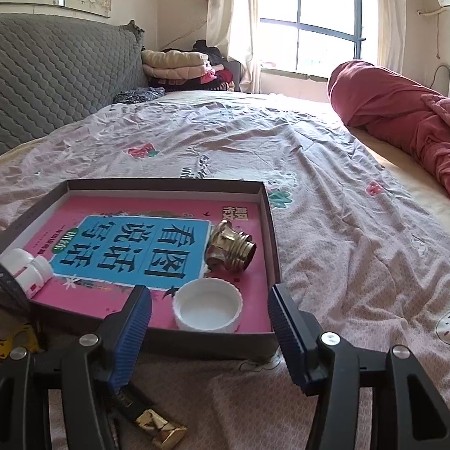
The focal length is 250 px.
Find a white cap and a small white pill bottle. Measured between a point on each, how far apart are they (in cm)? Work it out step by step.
White cap: pixel (208, 304), depth ≈ 18.0 cm
Small white pill bottle: pixel (24, 272), depth ≈ 18.2 cm
Difference in the image plane ≈ 16.8 cm
Depth difference = 18.2 - 18.0 = 0.2 cm
Distance = sqrt(difference in the image plane^2 + depth difference^2) = sqrt(16.8^2 + 0.2^2) = 16.8 cm
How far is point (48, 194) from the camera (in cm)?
31.2
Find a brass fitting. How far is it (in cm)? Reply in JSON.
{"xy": [229, 245], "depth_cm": 20.9}
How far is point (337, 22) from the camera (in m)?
2.34
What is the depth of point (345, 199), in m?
0.34
